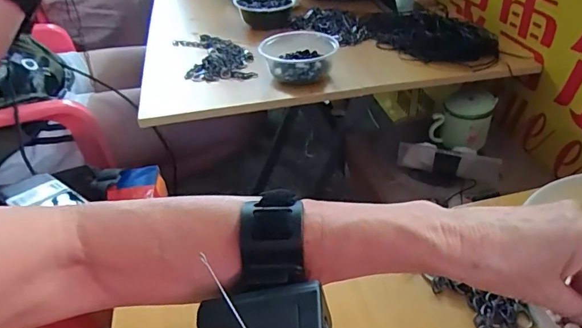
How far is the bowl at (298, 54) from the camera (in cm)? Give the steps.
Edges: (258, 50), (338, 50)
Physical span ≈ 12.1 cm
Span in the image = 338 − 258 = 80 px
Focal length ≈ 440 px
Distance = focal length × physical span ÷ span in the image = 440 × 12.1 ÷ 80 = 66.5 cm
